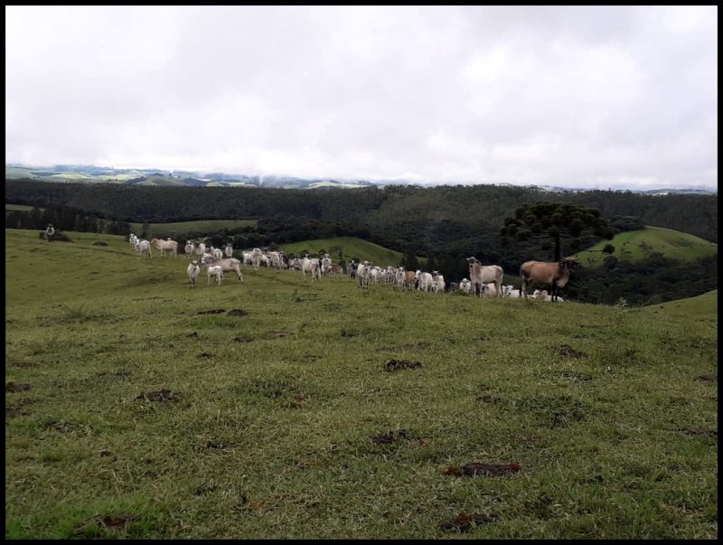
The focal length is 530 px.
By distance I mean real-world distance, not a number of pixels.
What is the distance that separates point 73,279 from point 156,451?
2789cm

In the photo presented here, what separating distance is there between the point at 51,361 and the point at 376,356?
768 cm

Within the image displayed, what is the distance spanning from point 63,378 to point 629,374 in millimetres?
11906

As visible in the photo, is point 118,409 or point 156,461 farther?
point 118,409

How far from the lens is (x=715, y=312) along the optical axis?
2755cm

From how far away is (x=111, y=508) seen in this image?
5750 millimetres

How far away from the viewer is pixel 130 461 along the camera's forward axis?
7148mm

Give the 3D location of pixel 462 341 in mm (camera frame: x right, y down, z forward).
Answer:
(2765, 1884, 14539)

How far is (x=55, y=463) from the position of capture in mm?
7000

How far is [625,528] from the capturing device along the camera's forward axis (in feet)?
17.8

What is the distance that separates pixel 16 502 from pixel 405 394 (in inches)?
246

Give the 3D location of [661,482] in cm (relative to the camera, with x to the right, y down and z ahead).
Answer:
(364, 254, 641)

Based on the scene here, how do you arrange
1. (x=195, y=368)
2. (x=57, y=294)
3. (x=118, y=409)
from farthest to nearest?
(x=57, y=294) > (x=195, y=368) > (x=118, y=409)

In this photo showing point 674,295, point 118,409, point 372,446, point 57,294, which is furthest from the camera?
point 674,295

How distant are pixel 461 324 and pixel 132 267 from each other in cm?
2504

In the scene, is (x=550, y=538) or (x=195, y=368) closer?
(x=550, y=538)

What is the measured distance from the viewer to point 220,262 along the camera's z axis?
30.8 m

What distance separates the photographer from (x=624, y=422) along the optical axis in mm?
8609

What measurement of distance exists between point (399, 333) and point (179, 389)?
717 cm

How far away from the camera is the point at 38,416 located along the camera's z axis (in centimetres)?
864

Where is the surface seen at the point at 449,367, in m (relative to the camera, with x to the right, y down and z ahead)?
(1.99, 2.14, 11.95)

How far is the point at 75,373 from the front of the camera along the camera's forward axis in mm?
11266

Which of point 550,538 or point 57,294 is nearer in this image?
point 550,538
